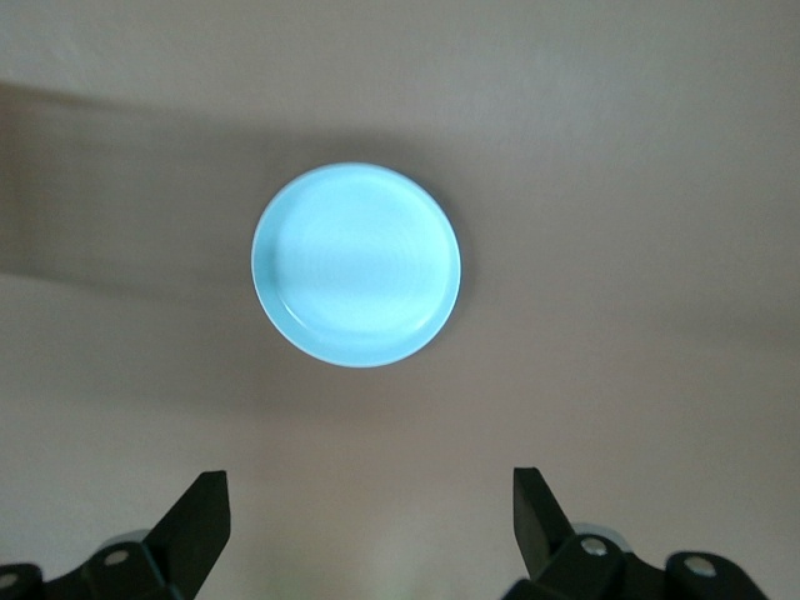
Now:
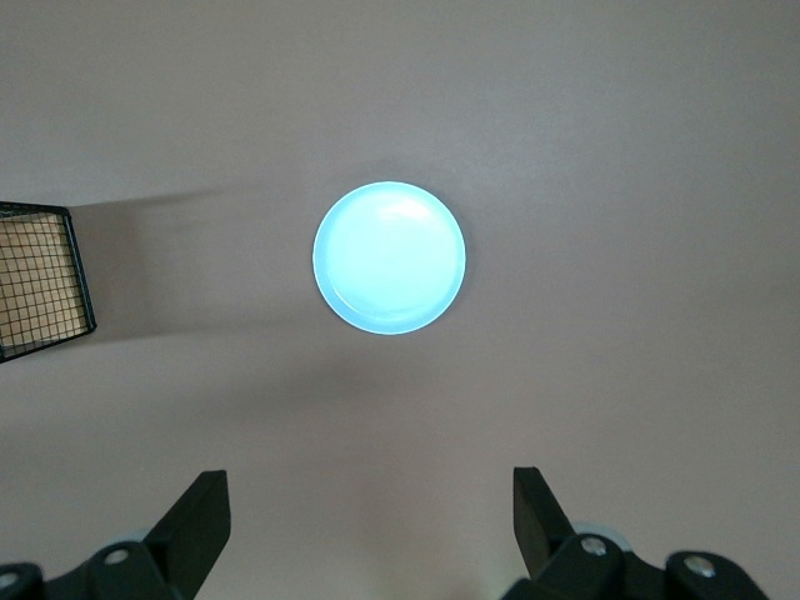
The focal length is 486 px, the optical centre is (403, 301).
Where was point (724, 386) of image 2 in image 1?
[713, 517]
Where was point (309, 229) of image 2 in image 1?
[261, 197]
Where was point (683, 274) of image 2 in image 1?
[721, 386]
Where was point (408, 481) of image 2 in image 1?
[316, 516]
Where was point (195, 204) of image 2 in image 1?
[105, 118]
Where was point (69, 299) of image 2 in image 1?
out of view
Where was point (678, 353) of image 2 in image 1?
[676, 469]
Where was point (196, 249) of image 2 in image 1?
[99, 181]
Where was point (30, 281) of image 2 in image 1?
out of view
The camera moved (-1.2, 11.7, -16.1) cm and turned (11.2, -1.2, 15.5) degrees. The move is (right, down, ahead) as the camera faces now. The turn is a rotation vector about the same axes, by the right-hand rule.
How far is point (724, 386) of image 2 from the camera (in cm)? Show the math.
Same point in image 1: (713, 517)
Lens distortion: small
With the camera's turn undone = (713, 517) rotated by (-11.2, 1.2, -15.5) degrees = (824, 538)
Parallax in y = 538 - 386 = 152 px
Pixels from centre = 538 - 301 = 237 px
Depth = (focal length * move down - pixels from centre * move ahead) / parallax = (486 * 11.7 - 237 * (-16.1)) / 152 = (5686.2 - (-3815.7)) / 152 = 9501.9 / 152 = 62.5 cm
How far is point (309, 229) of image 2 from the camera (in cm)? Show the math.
Same point in image 1: (261, 197)
Lens distortion: small
With the camera's turn undone = (261, 197) rotated by (-11.2, 1.2, -15.5) degrees = (264, 332)
Parallax in y = 332 - 229 = 103 px
Pixels from centre = 332 - 301 = 31 px
Depth = (focal length * move down - pixels from centre * move ahead) / parallax = (486 * 11.7 - 31 * (-16.1)) / 103 = (5686.2 - (-499.1)) / 103 = 6185.3 / 103 = 60.1 cm
